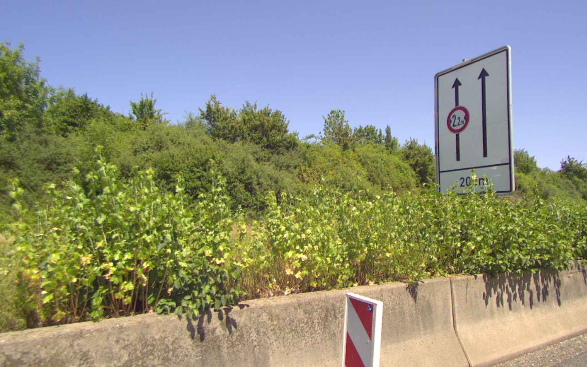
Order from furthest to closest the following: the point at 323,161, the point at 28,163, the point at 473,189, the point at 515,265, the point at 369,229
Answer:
1. the point at 323,161
2. the point at 28,163
3. the point at 473,189
4. the point at 515,265
5. the point at 369,229

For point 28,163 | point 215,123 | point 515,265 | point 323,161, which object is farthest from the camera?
point 323,161

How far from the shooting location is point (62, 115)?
96.9ft

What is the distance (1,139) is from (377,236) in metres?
25.3

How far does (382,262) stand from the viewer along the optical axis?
367 centimetres

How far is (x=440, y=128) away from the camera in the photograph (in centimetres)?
642

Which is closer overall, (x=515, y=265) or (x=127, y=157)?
(x=515, y=265)

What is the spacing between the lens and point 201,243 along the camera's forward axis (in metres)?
2.60

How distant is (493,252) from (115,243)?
3.99m

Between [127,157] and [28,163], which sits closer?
[28,163]

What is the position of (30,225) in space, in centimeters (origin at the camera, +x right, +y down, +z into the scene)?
(-240, 37, 339)

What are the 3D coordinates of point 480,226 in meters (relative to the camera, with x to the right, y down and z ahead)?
(2.10, 0.46, 4.33)

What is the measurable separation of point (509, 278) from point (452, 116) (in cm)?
289

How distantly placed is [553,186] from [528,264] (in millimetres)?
60169

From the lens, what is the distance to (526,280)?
15.6ft

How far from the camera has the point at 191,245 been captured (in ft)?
8.76

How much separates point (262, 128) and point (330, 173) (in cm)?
689

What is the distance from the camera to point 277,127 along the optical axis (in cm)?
3496

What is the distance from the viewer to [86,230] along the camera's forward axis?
2.22m

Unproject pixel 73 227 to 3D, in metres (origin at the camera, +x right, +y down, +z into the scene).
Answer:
(-1.29, 0.25, 2.19)

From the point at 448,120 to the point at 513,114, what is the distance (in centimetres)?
101

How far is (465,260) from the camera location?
4.05 m
